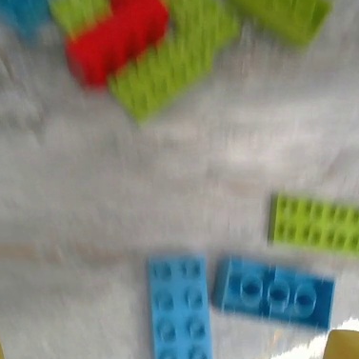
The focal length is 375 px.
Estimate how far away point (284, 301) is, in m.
0.211
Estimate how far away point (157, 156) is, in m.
0.235
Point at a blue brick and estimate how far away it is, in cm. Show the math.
Pixel: (179, 314)
Endpoints: (150, 317), (208, 313)
Apparent size = sqrt((208 - 150)**2 + (317 - 313)**2) = 58 px
Physical size ~ 3.2 cm
Depth = focal length * physical size / apparent size = 375 * 3.2 / 58 = 20.7 cm
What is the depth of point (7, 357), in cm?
20.8
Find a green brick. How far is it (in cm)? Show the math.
Pixel: (321, 225)
Endpoints: (317, 250), (324, 200)
Apparent size = sqrt((324 - 317)**2 + (250 - 200)**2) = 50 px
Physical size ~ 3.2 cm
Depth = focal length * physical size / apparent size = 375 * 3.2 / 50 = 24.0 cm
